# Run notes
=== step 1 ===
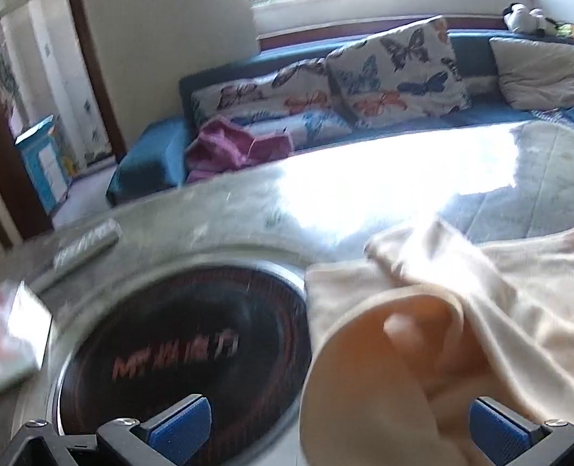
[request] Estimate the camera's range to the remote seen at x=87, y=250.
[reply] around 0.48 meters
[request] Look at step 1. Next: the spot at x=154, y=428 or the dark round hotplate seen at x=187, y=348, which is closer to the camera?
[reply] the spot at x=154, y=428
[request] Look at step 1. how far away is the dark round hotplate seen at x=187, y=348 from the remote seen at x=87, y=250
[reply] around 0.26 meters
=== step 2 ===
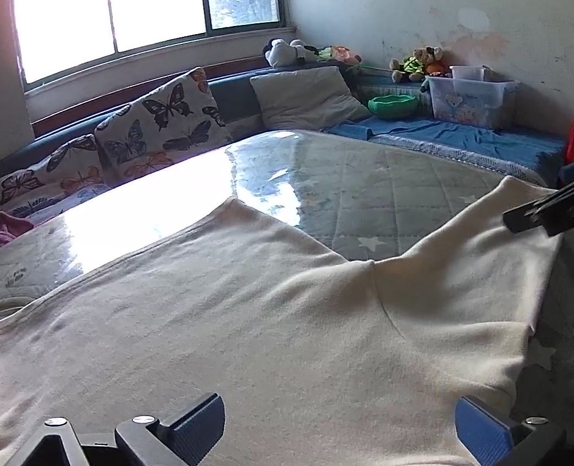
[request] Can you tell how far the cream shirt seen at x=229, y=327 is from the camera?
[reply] around 0.23 meters
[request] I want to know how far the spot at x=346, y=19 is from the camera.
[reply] around 2.57 meters
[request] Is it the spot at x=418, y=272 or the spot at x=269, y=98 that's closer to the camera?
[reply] the spot at x=418, y=272
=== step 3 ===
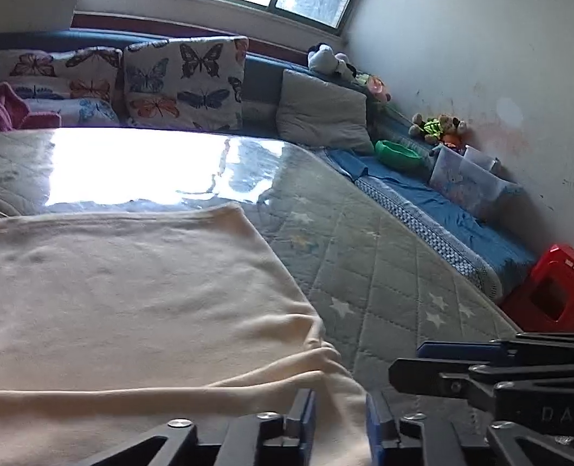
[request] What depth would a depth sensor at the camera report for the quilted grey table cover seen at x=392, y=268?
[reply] around 0.44 meters
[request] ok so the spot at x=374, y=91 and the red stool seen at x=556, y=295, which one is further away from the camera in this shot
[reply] the spot at x=374, y=91
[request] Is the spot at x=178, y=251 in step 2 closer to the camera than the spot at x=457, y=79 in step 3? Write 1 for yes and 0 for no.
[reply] 1
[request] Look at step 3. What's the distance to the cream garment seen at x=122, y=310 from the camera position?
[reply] around 0.25 meters
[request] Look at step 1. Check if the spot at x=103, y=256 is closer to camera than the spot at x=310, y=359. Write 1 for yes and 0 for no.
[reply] 0
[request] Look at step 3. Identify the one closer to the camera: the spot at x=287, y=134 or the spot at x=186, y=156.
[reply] the spot at x=186, y=156
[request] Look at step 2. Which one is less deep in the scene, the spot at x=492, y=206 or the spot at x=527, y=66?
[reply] the spot at x=492, y=206
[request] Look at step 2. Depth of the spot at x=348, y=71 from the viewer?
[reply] around 2.44 meters
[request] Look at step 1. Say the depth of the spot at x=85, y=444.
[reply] around 0.08 meters
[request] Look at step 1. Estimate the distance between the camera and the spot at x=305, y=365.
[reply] around 0.26 meters
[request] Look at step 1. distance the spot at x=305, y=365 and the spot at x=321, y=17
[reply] around 2.56 meters
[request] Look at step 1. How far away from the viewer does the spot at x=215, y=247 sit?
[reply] around 0.42 meters
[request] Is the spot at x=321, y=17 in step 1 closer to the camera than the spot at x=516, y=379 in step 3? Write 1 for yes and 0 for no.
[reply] 0
